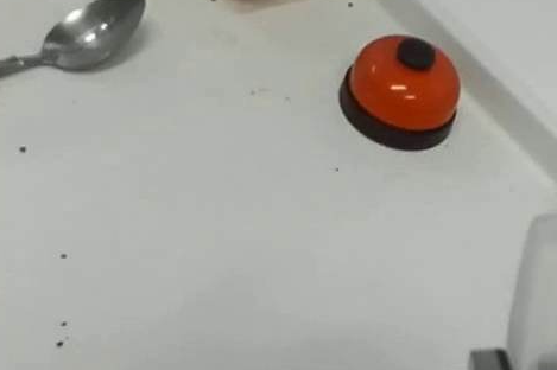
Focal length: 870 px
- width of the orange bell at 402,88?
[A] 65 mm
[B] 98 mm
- A
